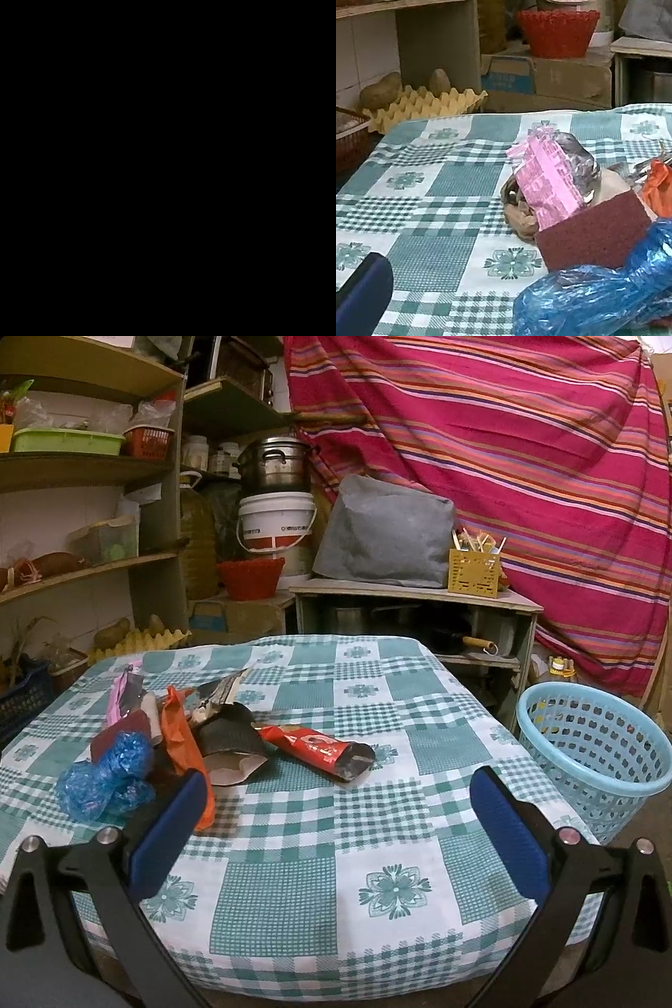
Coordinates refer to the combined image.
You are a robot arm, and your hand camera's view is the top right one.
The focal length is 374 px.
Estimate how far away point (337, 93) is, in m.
0.81
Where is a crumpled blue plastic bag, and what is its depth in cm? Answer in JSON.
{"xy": [604, 293], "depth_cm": 21.3}
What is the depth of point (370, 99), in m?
0.83
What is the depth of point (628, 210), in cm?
27.3
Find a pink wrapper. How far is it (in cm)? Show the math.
Location: (547, 184)
Endpoints: (519, 189), (569, 165)
Apparent size = √((569 - 519)² + (189 - 165)²) = 55 px
Real size ≈ 5.1 cm
Distance = focal length × real size / apparent size = 374 × 5.1 / 55 = 34.7 cm
